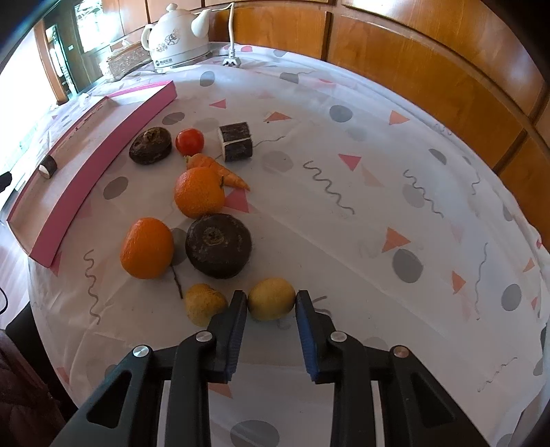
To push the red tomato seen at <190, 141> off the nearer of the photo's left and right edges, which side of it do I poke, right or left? right
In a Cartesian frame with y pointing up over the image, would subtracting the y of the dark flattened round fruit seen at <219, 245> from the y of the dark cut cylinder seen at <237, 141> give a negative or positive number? positive
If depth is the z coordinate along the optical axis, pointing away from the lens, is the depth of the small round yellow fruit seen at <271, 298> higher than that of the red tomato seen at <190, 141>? no
